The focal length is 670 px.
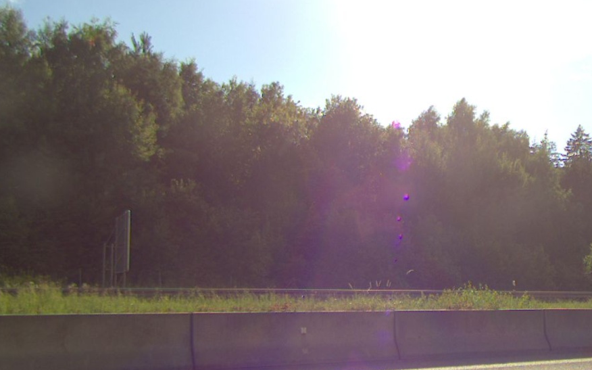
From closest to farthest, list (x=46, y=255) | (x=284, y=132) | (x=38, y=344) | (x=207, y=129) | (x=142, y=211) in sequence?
(x=38, y=344), (x=46, y=255), (x=142, y=211), (x=284, y=132), (x=207, y=129)

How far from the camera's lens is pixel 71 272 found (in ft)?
131

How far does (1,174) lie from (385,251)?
946 inches

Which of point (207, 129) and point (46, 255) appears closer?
point (46, 255)

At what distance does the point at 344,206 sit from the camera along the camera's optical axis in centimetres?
4776

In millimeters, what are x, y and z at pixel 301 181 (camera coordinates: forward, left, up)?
(53487, -505, 240)

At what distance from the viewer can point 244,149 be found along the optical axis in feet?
166

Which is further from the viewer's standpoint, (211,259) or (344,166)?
(344,166)

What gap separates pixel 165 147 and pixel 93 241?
8346 mm

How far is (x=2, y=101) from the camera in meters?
41.4

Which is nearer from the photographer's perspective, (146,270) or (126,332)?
(126,332)

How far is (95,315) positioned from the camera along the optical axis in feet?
31.5

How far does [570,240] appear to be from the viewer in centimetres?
6757

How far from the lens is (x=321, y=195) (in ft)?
173

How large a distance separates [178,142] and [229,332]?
43.9 metres

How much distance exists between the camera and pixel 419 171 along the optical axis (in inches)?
2267

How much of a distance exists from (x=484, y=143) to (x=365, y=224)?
17339mm

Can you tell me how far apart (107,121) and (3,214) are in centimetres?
836

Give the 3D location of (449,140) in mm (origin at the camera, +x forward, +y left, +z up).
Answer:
(58679, -13685, 3886)

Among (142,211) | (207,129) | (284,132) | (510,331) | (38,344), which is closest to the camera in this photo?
(38,344)

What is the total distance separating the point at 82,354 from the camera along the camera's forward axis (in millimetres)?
9423

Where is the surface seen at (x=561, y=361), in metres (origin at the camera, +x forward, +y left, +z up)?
(10.54, -4.48, -2.84)

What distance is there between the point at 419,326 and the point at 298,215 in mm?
36725
